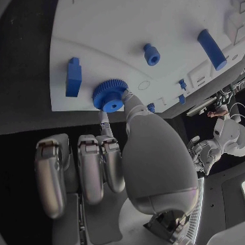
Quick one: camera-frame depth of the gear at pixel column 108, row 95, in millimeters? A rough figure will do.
124 millimeters.
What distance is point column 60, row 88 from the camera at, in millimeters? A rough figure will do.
96 millimeters.
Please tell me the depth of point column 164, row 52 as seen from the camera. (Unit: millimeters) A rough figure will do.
84 millimeters.
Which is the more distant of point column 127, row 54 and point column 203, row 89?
Point column 203, row 89.
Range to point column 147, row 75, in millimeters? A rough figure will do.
131 millimeters.
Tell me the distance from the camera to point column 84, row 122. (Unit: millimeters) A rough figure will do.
215 millimeters.
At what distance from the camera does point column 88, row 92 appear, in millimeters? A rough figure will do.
123 millimeters.
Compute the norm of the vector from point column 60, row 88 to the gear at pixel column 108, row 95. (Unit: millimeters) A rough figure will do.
67 millimeters.
